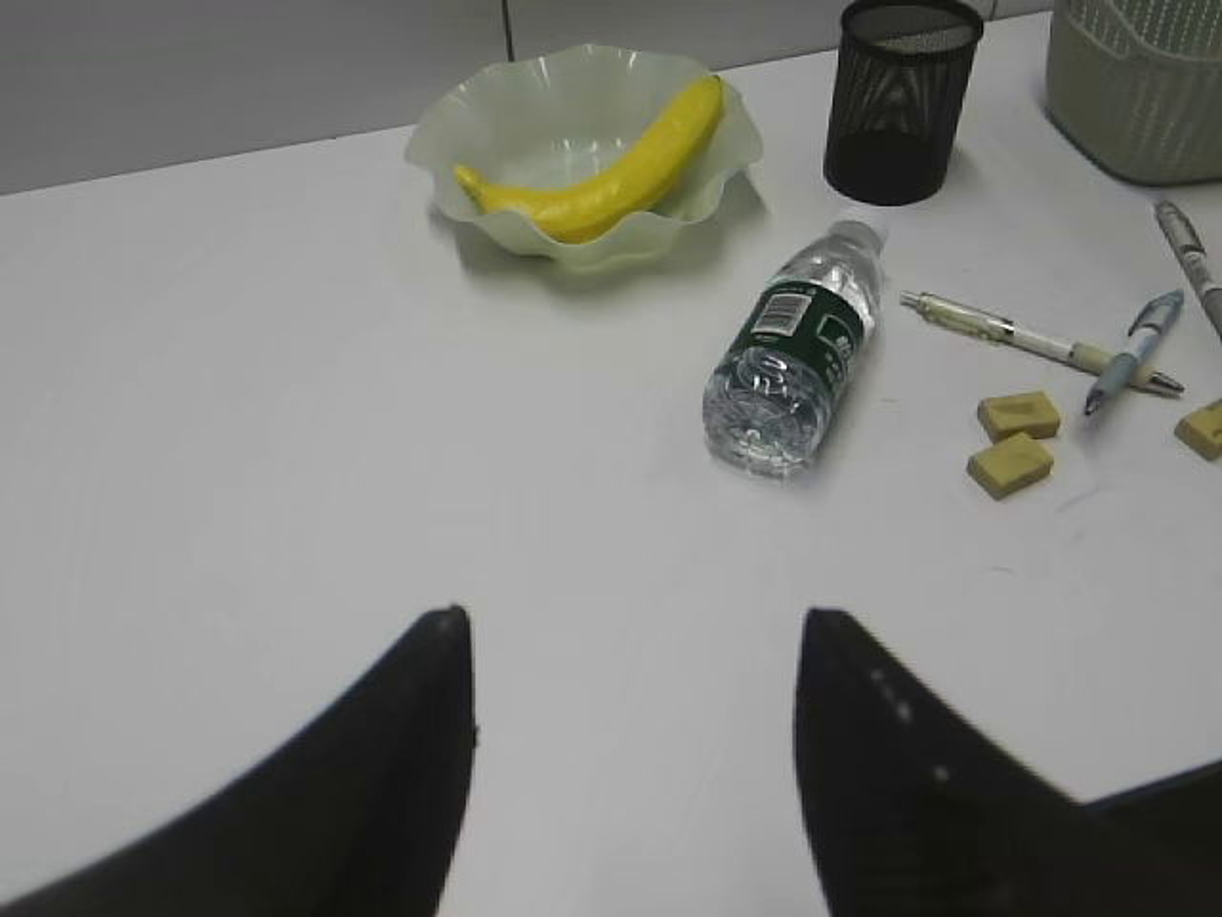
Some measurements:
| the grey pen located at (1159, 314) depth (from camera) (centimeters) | 49.3 |
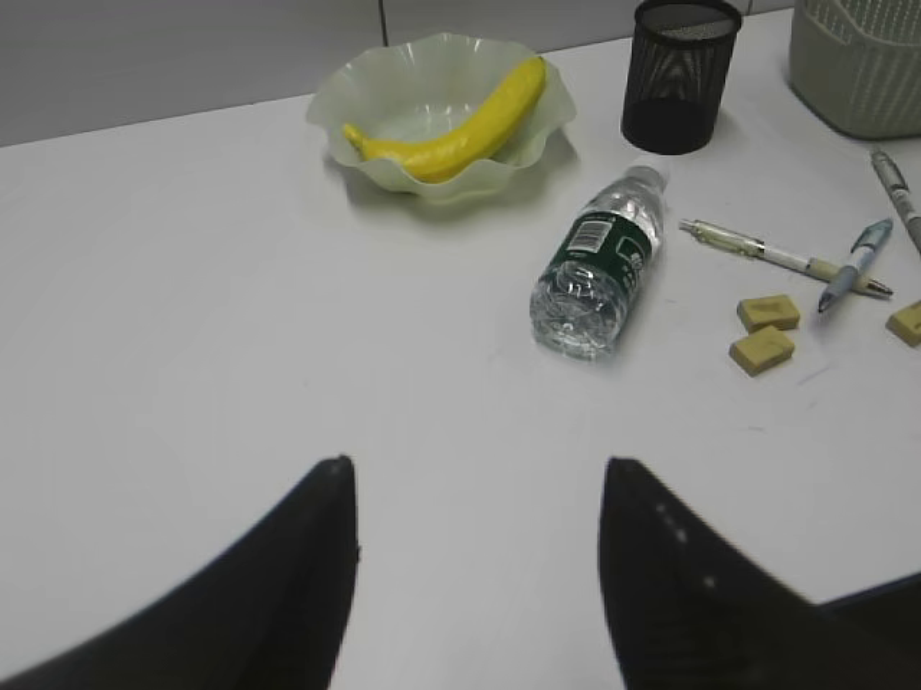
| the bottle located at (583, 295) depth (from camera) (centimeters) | 41.9 |
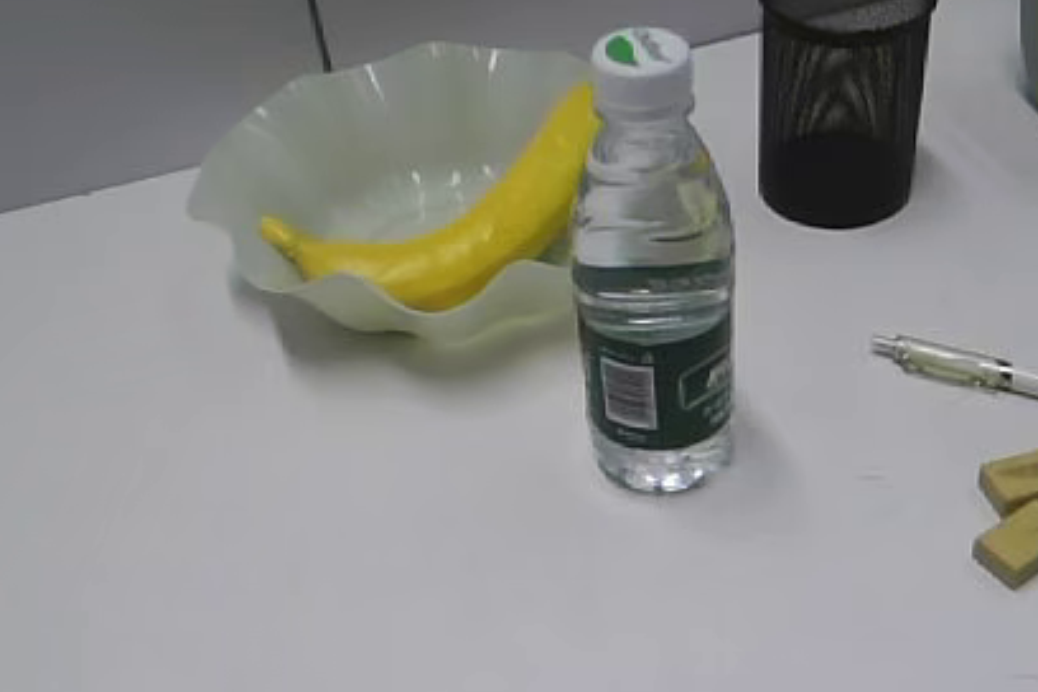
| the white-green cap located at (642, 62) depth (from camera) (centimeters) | 38.4 |
